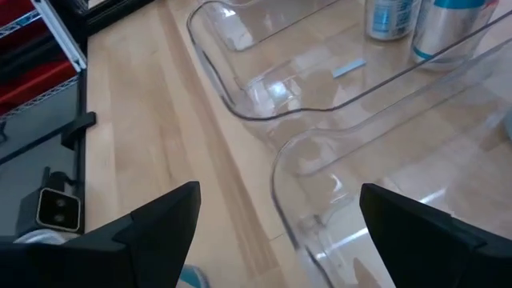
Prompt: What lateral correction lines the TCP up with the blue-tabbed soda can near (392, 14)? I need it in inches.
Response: Right: 4.9 in

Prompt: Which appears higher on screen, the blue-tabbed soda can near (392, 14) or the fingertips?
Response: The blue-tabbed soda can near (392, 14)

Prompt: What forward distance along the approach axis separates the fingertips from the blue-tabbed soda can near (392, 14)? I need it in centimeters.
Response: Around 19.2 cm

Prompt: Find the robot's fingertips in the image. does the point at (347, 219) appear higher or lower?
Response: Lower

